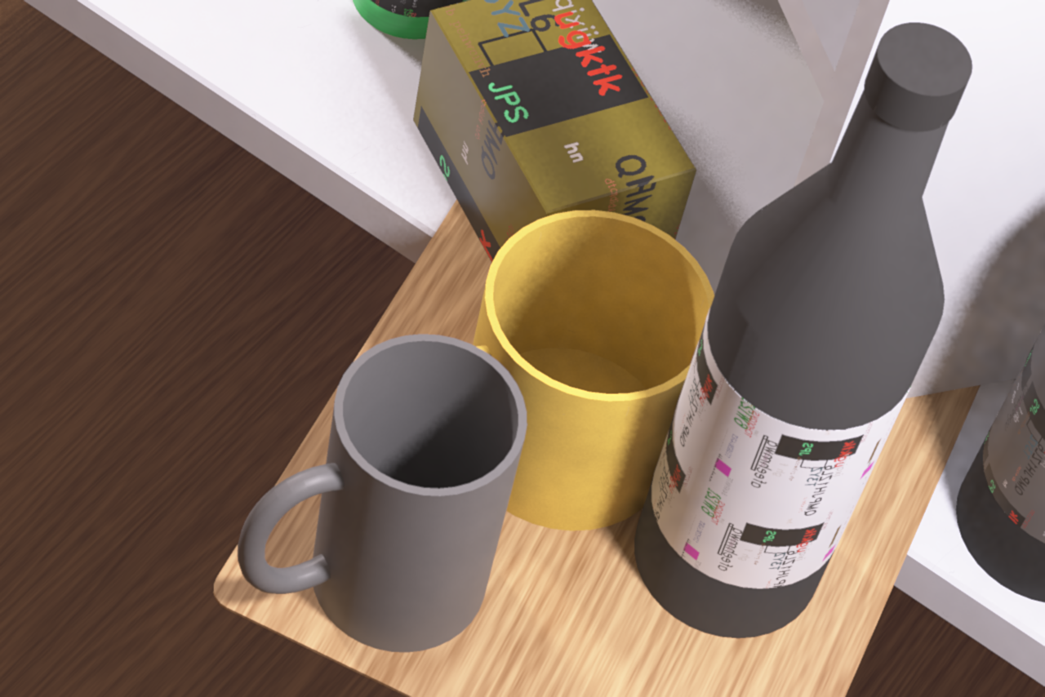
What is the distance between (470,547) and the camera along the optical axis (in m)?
0.932

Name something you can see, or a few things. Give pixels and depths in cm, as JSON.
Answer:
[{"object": "bottle", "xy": [805, 359], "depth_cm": 85.7}]

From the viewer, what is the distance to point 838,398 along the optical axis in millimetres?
871

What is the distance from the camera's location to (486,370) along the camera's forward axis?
0.931 meters

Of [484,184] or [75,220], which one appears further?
[75,220]

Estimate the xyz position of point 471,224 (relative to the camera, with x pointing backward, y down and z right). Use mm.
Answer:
(-1107, -53, -22)

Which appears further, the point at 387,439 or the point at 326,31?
the point at 326,31

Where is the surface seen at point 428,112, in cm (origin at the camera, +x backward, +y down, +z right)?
(-111.6, -10.3, -4.1)

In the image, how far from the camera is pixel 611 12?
1.169 metres

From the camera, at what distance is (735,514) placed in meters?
0.939

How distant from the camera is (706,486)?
3.078 feet

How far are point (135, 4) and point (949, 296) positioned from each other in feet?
1.289

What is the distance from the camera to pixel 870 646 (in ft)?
6.218

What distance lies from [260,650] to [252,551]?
917 millimetres

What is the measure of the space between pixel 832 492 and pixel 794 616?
0.103m

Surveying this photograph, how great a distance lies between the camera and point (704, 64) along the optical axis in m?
1.159

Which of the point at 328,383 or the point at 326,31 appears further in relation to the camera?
the point at 328,383

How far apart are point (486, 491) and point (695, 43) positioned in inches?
13.24
